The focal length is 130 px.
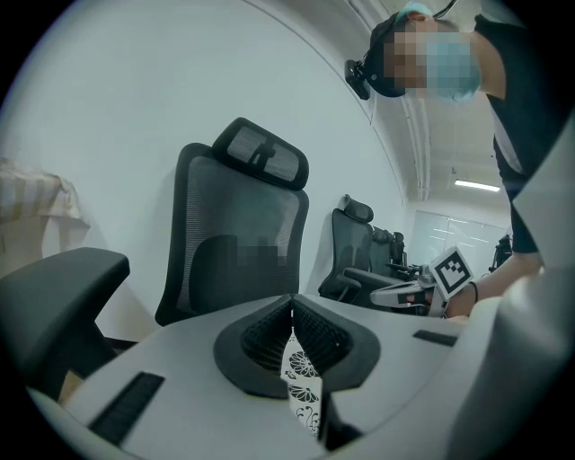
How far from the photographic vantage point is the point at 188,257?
29.8 cm

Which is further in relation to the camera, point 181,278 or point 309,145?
point 309,145

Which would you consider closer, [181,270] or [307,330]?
[307,330]

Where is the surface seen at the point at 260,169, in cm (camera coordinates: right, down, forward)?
(-10.2, -21.6, 45.7)

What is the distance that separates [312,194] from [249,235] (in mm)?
487

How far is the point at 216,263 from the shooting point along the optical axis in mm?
349

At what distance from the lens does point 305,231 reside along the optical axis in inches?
31.14

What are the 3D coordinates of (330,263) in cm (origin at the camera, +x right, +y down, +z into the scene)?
(32.2, 26.6, 101.8)

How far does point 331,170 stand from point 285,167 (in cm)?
48.8

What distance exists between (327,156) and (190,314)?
1.005m

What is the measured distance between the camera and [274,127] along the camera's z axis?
541mm

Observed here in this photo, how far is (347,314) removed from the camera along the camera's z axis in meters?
0.072

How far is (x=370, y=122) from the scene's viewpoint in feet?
3.588

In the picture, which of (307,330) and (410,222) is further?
(410,222)

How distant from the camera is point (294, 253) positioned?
52.9cm

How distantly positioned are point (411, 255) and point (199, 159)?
4.775 metres

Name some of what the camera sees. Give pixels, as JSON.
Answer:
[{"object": "patterned cushion", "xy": [301, 389]}]

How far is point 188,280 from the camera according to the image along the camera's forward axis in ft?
0.940
